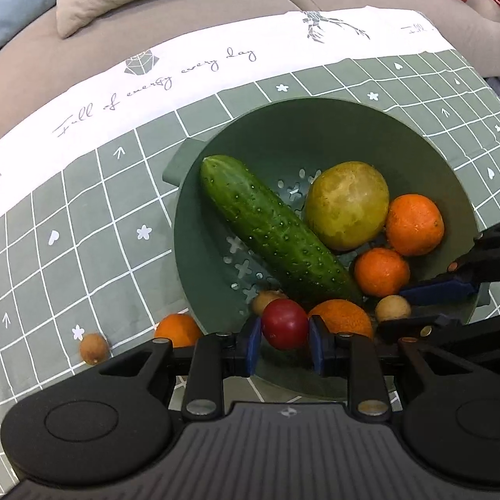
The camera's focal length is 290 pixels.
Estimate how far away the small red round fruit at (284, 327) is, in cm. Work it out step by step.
Physical size ≈ 2.9 cm
Edges: (283, 298), (286, 350)
Size in the image = √((286 − 283)² + (350 − 298)²) = 52 px
Depth = focal length × physical size ÷ size in the image = 290 × 2.9 ÷ 52 = 16.2 cm
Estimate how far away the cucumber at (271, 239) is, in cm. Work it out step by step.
Physical size ≈ 3.5 cm
Edges: (256, 254), (298, 216)
Size in the image = √((298 − 256)² + (254 − 216)²) = 57 px
Depth = focal length × physical size ÷ size in the image = 290 × 3.5 ÷ 57 = 17.8 cm
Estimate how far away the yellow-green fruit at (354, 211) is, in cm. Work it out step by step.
Physical size ≈ 6.0 cm
Edges: (322, 172), (375, 237)
Size in the image = √((375 − 322)² + (237 − 172)²) = 84 px
Depth = focal length × physical size ÷ size in the image = 290 × 6.0 ÷ 84 = 20.7 cm
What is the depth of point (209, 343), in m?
0.10
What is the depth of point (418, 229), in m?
0.19
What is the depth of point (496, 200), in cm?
28.4
